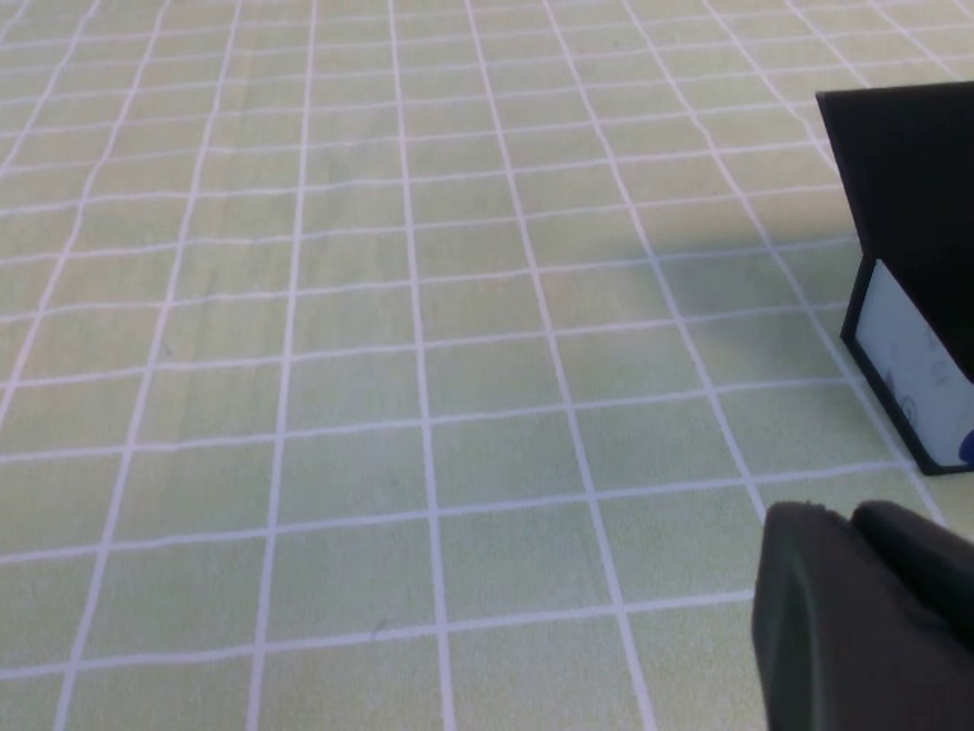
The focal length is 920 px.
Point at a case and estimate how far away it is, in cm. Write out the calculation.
Position in the image: (913, 200)
Edges: (895, 88), (923, 471)
Span in pixels = √((923 − 895)² + (471 − 88)²) = 384 px
True span ≈ 12.1 cm
Distance from the camera = focal length × true span ÷ span in pixels = 920 × 12.1 ÷ 384 = 29.0 cm
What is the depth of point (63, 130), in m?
0.49
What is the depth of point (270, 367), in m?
0.34
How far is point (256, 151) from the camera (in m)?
0.46
